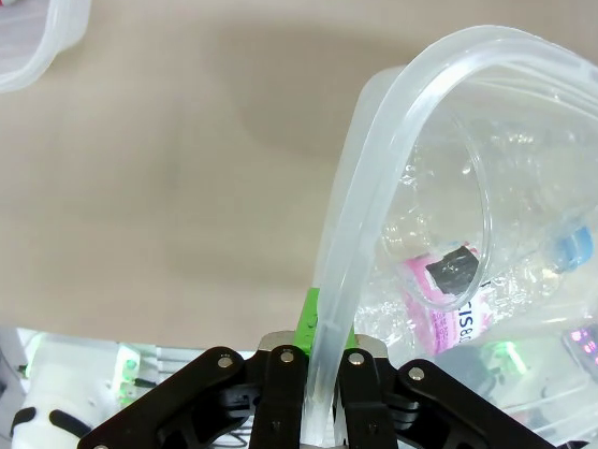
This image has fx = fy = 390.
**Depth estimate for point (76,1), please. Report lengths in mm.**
Approx. 222 millimetres.

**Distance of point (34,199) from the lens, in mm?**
Approx. 284 millimetres.

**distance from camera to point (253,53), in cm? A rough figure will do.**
Approx. 27 centimetres.

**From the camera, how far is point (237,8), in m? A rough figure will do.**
Approx. 0.25 metres.

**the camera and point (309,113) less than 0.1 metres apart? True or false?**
False.

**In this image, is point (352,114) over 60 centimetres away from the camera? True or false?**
False.

